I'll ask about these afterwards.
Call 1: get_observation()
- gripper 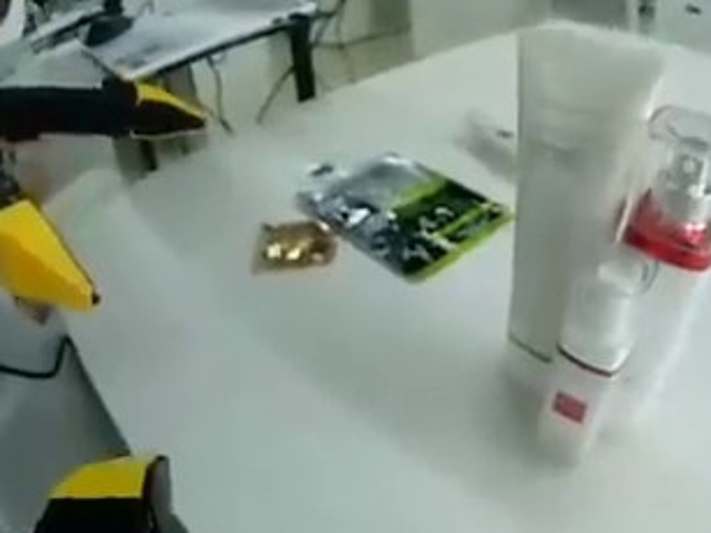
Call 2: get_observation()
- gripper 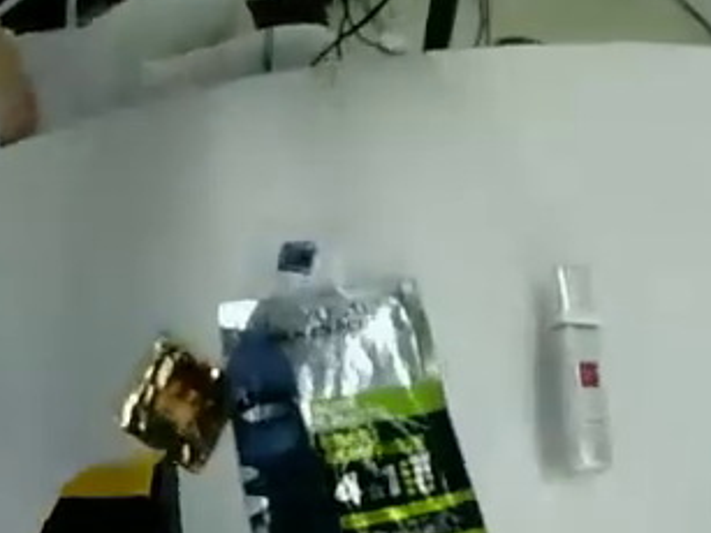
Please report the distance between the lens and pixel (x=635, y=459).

about 23.7cm

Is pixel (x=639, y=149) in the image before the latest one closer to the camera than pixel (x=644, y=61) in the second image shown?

yes

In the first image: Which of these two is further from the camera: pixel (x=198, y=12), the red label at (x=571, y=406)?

pixel (x=198, y=12)

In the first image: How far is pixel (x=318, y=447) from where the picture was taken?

about 25.1cm

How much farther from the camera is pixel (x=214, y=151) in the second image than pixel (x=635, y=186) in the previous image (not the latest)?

18.9cm

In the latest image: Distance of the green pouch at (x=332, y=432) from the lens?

about 25.1cm

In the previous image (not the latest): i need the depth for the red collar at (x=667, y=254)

about 15.2cm

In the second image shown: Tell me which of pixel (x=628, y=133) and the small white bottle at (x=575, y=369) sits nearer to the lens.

the small white bottle at (x=575, y=369)

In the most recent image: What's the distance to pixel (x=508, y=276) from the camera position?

about 29.9cm

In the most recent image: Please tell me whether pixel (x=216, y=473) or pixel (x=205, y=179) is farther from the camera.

pixel (x=205, y=179)

